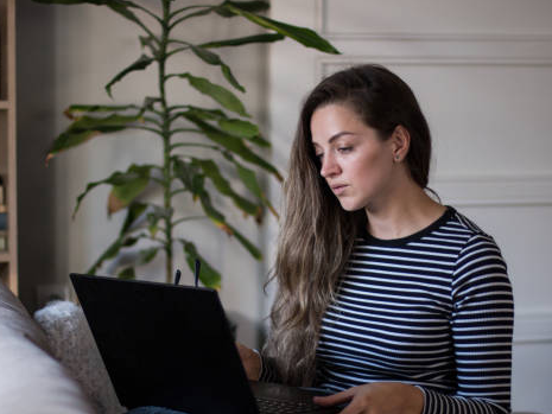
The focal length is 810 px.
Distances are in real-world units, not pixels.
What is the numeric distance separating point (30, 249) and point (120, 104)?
0.56 m

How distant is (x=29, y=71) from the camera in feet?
8.53

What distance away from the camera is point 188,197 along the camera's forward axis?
277cm

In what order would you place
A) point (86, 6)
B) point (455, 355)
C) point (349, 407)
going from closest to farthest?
point (349, 407)
point (455, 355)
point (86, 6)

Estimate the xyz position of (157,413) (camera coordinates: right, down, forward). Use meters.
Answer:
(-0.18, 0.31, 1.20)

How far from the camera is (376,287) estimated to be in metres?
1.52

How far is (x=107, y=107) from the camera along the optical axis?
2.47m

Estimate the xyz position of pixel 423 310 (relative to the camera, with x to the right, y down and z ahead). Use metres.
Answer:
(0.26, 0.18, 1.43)

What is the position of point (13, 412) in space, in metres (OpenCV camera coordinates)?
(-0.21, 0.17, 0.65)

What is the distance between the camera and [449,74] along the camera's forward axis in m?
2.77

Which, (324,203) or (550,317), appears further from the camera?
(550,317)

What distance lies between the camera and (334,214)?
164 cm

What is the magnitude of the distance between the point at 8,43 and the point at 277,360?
4.11ft

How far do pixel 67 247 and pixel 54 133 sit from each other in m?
0.38

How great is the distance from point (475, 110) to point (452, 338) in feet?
5.01

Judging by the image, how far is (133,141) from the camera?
2705 millimetres

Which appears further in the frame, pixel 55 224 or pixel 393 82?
pixel 55 224

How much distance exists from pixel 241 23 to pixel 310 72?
1.00 ft

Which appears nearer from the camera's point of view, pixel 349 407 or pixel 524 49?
pixel 349 407

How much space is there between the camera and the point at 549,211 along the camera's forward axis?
2876 millimetres

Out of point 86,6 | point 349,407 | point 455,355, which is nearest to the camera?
point 349,407

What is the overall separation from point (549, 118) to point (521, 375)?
2.98ft

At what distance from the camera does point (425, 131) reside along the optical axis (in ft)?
5.08
